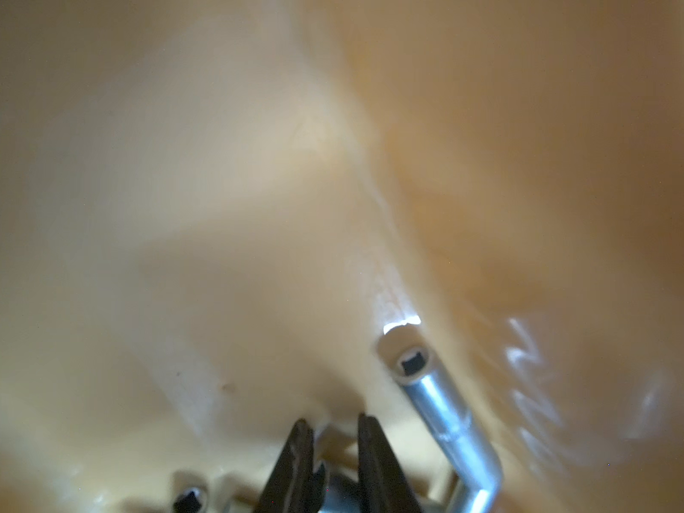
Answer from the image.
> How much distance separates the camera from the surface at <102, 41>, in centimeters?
6.5 centimeters.
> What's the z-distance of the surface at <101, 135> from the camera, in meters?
0.070 meters.
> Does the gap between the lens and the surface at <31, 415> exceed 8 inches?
Nope.
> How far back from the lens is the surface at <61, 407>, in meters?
0.086 meters.
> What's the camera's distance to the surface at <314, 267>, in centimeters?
8.2 centimeters.
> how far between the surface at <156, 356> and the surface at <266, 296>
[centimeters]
3.7 centimeters.
